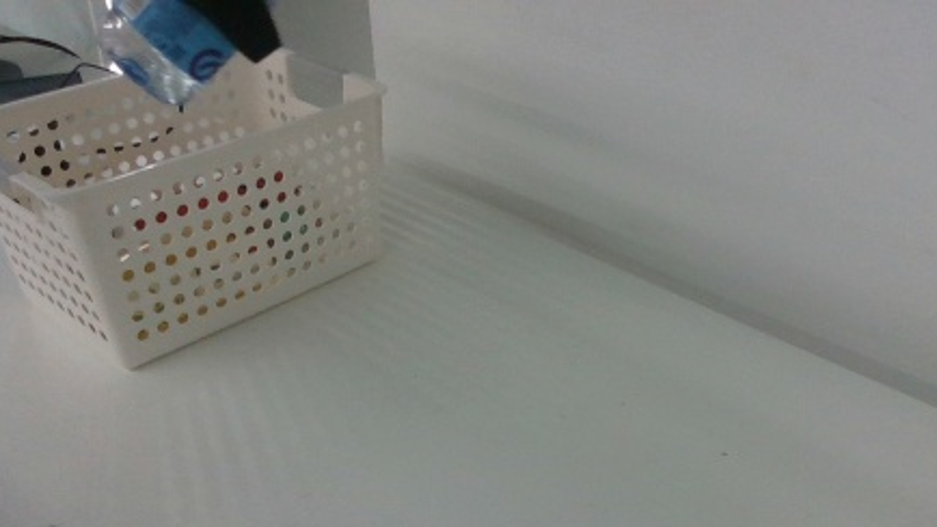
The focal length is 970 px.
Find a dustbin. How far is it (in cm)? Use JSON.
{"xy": [191, 227], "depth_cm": 69.0}
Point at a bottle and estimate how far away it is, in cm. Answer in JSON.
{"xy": [169, 44], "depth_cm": 54.7}
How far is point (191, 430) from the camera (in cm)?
64.6
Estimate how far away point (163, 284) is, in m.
0.695
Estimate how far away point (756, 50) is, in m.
0.701
